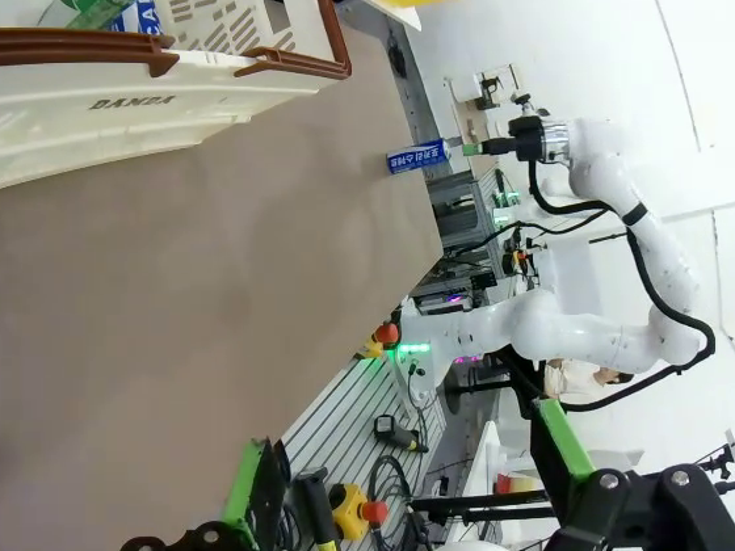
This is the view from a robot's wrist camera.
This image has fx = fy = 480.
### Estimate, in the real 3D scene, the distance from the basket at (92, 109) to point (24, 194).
About 5.4 in

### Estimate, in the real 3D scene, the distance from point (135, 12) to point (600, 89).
About 166.9 in

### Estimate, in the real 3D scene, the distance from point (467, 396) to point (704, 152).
About 119.5 in

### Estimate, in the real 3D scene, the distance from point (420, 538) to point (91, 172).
About 37.1 in

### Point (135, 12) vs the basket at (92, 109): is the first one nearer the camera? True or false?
False

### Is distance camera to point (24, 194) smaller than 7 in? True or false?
False

